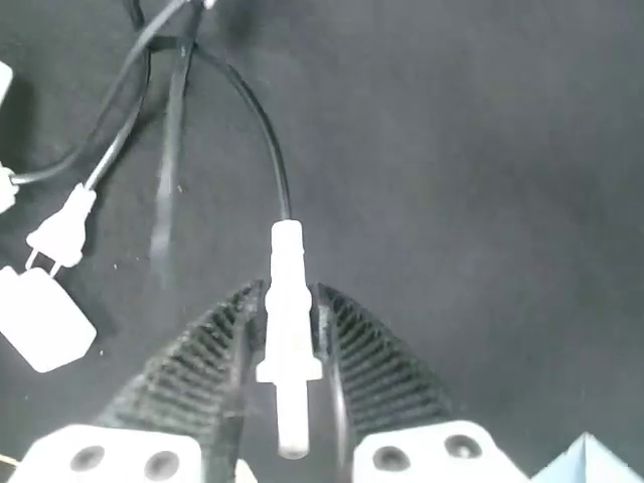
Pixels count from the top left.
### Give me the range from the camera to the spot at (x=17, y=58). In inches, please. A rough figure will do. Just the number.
8

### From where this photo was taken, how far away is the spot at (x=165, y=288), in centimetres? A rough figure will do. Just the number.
24

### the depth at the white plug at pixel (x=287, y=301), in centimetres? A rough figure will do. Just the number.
12

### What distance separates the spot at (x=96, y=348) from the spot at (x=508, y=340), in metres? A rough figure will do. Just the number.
0.23

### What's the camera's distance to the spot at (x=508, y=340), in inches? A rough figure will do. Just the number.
10

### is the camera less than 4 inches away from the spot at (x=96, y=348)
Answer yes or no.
no

